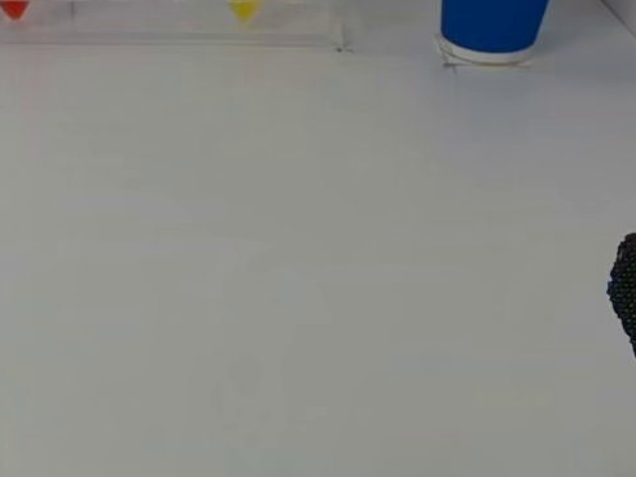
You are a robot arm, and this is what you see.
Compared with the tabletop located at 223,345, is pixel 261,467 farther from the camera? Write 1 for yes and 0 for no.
0

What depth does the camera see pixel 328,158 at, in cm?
43.7 cm

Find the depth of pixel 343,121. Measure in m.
0.471 m

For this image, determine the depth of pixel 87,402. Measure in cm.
28.5 cm

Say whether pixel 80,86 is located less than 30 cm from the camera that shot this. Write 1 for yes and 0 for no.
0

